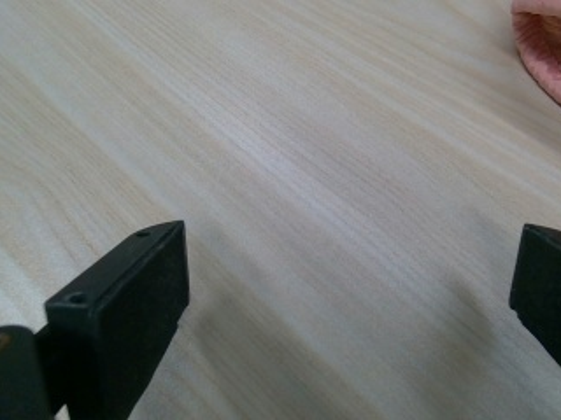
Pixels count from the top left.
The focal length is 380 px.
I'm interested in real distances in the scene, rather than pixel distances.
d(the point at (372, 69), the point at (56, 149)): 4.5 inches
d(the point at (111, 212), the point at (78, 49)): 2.9 inches
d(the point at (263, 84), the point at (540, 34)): 4.1 inches
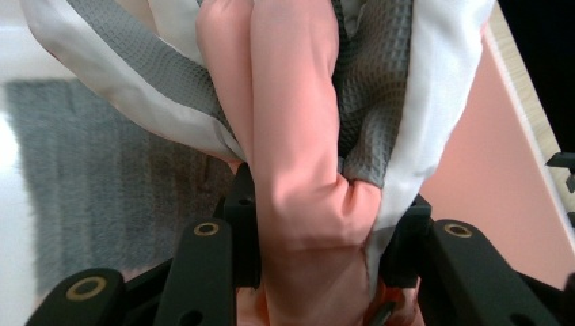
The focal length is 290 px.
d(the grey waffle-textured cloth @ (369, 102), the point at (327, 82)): 0.5 inches
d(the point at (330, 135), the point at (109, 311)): 2.2 inches
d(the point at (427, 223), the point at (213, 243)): 2.1 inches
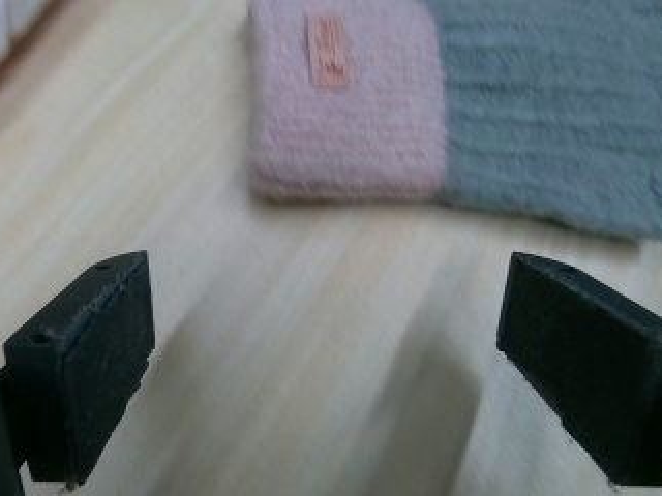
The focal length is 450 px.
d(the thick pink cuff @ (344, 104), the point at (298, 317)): 2.4 inches
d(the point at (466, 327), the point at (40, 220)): 4.6 inches
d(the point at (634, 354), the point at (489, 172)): 2.9 inches
